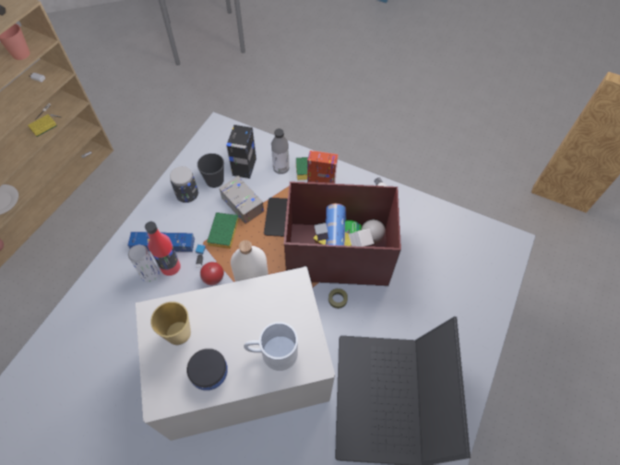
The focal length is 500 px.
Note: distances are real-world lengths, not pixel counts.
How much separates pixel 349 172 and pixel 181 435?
3.094ft

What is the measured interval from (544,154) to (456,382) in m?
1.800

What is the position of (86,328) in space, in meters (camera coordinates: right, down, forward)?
(-0.620, 0.267, 1.385)

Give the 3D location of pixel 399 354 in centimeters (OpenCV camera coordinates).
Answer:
(24.2, 32.9, 134.4)

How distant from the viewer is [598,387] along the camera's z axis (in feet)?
6.357

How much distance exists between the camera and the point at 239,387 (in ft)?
3.530

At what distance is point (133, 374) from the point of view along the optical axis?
1.322 meters

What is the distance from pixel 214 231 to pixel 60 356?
53.9cm

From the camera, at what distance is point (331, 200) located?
1.442 meters

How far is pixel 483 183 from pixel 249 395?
5.864 feet

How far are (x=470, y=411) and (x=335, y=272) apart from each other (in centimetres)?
49.9

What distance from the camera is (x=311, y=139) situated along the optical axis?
257.3 cm

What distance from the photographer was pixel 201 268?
1425 millimetres

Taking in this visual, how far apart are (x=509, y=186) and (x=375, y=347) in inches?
56.80

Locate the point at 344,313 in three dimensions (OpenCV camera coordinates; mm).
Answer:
(98, 229, 1417)

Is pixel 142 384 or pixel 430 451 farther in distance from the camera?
pixel 430 451

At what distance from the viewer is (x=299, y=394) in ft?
3.768

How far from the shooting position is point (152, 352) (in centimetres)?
111.2

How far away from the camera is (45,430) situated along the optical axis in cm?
124.7
